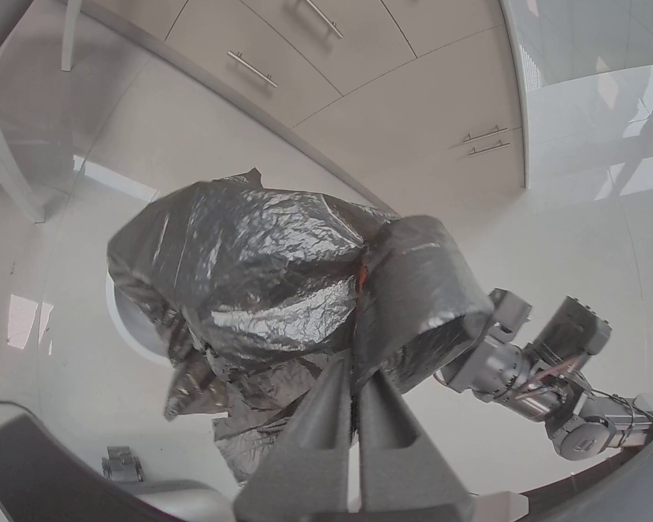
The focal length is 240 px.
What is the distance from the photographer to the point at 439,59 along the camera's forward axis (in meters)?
0.40

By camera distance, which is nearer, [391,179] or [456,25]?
[456,25]

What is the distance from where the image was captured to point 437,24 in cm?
31.5

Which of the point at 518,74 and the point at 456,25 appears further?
the point at 518,74

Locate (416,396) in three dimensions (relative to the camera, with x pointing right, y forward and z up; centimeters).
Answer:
(39.2, 96.9, -62.5)

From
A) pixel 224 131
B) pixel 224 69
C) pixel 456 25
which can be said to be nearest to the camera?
pixel 456 25

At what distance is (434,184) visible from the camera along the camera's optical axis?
92.7 centimetres

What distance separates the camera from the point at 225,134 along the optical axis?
652mm

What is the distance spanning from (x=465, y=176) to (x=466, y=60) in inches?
21.02

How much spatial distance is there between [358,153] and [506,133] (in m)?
0.52

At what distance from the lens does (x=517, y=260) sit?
81.2 cm

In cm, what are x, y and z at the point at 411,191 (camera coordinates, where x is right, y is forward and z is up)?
(38.5, 100.7, 31.4)

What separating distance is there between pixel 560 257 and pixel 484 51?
82.2 centimetres

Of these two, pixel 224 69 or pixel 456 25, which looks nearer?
pixel 456 25

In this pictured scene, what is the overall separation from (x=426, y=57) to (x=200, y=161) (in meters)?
0.65

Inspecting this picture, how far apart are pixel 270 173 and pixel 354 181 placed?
1.424 feet

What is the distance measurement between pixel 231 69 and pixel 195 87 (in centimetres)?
17.8

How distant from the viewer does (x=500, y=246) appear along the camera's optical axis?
0.87 meters

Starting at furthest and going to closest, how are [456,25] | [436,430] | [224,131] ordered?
[436,430]
[224,131]
[456,25]

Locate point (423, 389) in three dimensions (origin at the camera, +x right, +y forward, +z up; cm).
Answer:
(42.0, 95.6, -58.8)

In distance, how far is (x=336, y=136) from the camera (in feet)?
2.36

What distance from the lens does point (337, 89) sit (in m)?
0.54

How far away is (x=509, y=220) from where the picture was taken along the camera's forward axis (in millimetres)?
857
